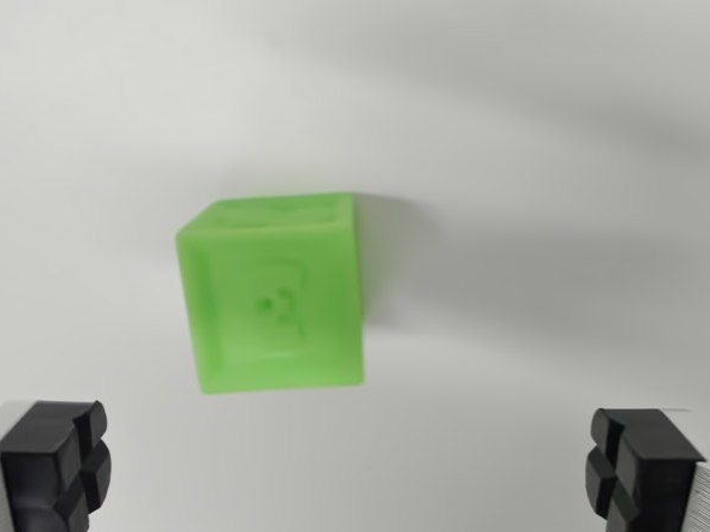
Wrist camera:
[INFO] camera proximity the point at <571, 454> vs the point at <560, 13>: The point at <560, 13>
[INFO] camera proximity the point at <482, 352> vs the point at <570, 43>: The point at <570, 43>
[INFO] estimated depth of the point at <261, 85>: 9 inches
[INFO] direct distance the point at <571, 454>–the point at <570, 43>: 7 inches
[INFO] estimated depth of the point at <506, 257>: 9 inches
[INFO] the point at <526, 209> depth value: 9 inches
